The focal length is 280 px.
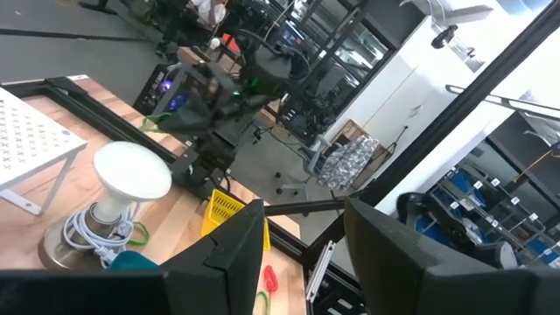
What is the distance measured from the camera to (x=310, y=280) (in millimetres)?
694

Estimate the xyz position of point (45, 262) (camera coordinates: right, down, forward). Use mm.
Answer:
(-303, 130, 358)

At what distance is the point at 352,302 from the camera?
793mm

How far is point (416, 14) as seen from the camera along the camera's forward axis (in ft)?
13.676

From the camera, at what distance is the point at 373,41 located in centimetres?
434.0

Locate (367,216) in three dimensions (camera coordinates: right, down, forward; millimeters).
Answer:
(26, 17, 88)

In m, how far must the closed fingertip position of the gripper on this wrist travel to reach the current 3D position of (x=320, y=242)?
0.667

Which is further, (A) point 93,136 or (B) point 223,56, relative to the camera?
(B) point 223,56

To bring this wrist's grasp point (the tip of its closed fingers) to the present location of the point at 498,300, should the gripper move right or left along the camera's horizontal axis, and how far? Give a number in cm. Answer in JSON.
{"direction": "right", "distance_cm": 2.1}

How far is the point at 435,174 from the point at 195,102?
172.61 inches

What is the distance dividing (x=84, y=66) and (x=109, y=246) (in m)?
2.841

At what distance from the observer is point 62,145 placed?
0.342 metres

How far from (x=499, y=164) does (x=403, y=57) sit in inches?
85.81

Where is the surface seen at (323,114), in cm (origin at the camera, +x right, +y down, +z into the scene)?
(32.5, -36.0, 221.9)

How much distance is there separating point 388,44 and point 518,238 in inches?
138.41

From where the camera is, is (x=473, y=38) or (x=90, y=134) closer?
(x=90, y=134)

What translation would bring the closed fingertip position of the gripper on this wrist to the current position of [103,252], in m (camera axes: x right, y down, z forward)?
(-0.249, 0.105, 0.267)

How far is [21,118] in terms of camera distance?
1.093ft

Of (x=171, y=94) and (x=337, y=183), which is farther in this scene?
(x=337, y=183)

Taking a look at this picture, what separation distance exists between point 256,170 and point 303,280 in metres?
2.532

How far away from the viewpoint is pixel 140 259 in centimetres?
38.0

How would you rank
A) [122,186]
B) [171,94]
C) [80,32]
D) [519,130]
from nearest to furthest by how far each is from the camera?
[122,186] → [171,94] → [80,32] → [519,130]

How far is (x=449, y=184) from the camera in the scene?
436.9cm

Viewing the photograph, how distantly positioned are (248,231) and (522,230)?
5.560 meters

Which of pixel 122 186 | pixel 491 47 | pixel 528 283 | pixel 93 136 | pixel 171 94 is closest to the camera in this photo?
pixel 528 283

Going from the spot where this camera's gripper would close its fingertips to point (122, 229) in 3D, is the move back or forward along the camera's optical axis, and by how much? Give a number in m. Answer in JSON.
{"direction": "forward", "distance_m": 0.296}

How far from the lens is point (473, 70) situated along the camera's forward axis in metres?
3.943
